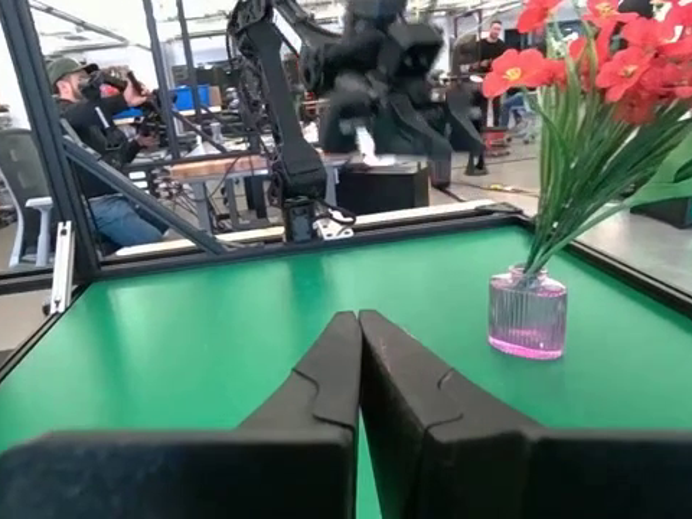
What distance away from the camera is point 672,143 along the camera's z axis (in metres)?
0.34

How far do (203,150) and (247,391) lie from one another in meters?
1.93

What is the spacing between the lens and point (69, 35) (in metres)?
3.89

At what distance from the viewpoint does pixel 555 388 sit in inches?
16.05

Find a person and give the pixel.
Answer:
(98, 121)

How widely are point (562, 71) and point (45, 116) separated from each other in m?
0.69

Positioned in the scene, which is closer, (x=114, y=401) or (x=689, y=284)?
(x=114, y=401)

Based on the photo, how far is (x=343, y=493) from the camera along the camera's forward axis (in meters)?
0.04

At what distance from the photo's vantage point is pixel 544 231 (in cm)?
40.0

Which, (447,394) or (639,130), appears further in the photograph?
(639,130)

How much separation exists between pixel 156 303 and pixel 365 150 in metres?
0.39

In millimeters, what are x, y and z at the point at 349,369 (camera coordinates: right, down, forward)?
(0, 17, 74)

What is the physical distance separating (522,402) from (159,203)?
0.59 metres

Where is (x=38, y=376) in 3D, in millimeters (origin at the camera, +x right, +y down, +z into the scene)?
(-337, 129, 483)

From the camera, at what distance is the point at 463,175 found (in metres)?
4.74

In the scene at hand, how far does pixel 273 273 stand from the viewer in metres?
0.72

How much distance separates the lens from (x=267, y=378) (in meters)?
0.45
